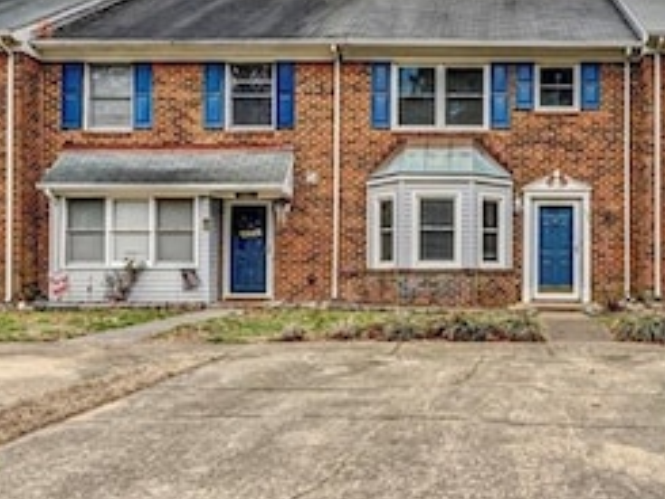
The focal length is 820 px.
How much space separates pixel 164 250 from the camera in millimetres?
16223

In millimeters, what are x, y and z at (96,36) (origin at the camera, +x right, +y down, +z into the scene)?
(-4673, -4279, 17138)

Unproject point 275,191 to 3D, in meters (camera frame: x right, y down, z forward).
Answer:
(-1.00, -1.08, 15.45)

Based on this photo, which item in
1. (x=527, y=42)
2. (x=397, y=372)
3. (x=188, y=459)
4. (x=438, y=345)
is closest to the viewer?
(x=188, y=459)

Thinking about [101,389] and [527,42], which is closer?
[101,389]

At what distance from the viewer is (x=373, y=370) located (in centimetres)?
795

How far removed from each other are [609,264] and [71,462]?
12720mm

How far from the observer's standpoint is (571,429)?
522 centimetres

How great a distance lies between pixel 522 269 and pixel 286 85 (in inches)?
232

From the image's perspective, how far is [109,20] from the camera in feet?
60.0

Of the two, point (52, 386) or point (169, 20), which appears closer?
point (52, 386)

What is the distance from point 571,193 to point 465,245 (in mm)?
2344

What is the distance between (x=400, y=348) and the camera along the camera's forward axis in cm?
968

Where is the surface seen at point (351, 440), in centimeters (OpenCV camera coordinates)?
(13, 119, 507)

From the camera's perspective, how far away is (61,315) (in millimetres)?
14208

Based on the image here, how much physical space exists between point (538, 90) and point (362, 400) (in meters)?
11.2

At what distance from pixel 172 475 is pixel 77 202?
1288 cm

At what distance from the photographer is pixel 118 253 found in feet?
53.4

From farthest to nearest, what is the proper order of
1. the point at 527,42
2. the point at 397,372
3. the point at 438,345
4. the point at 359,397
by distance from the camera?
the point at 527,42 → the point at 438,345 → the point at 397,372 → the point at 359,397

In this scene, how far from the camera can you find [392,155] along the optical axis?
16051 millimetres

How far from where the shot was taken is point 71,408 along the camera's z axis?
20.6ft

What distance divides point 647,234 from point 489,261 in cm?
305

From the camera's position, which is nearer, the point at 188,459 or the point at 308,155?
the point at 188,459
